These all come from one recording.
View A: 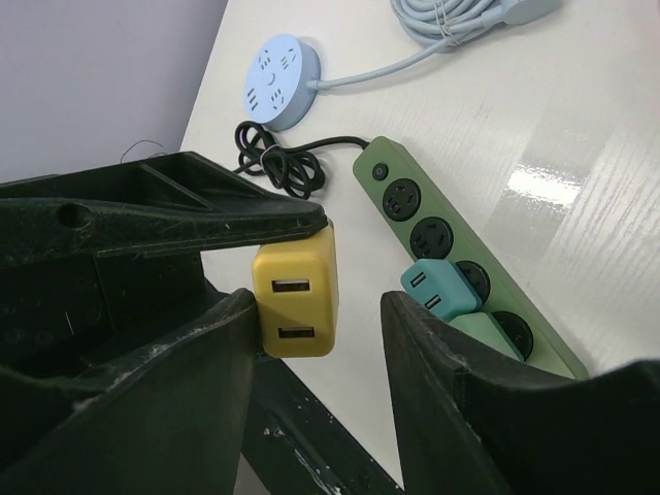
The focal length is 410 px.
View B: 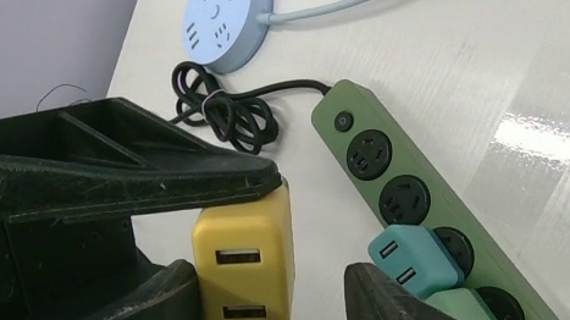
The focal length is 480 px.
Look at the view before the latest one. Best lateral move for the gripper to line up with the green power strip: right.
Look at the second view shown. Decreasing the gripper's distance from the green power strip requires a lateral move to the right.
